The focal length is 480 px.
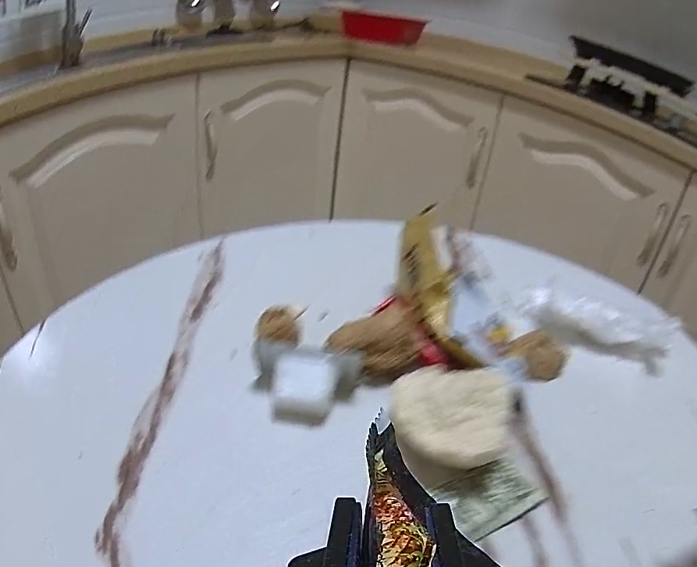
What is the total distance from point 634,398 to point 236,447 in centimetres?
24.2

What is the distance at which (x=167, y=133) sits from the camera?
88.0cm

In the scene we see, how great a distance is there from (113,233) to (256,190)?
366 mm

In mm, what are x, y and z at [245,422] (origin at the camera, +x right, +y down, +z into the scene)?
(-52, 67, 236)

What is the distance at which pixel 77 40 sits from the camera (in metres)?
0.989

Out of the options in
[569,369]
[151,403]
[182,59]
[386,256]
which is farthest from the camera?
[182,59]

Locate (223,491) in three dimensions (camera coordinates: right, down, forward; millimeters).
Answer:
(-56, 89, 201)

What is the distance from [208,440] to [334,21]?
1.719m

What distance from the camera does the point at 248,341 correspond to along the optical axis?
290 millimetres

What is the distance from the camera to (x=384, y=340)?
0.861ft

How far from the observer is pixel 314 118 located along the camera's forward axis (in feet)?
3.894

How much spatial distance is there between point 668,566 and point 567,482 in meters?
0.070

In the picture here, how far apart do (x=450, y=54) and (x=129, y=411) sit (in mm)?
1239

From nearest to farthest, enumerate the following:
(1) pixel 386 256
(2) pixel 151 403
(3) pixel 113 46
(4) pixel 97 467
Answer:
(4) pixel 97 467
(2) pixel 151 403
(1) pixel 386 256
(3) pixel 113 46

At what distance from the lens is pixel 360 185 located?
1311 millimetres

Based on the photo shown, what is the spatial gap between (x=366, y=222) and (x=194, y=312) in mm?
185

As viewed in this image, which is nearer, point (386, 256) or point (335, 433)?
point (335, 433)

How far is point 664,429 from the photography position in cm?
25.3

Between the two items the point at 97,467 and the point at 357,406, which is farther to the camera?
the point at 357,406

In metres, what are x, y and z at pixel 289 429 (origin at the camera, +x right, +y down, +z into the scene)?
(-0.029, 0.070, 0.235)

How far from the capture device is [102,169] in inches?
31.48

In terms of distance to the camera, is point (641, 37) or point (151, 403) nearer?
point (151, 403)

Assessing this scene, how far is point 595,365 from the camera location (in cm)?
29.9
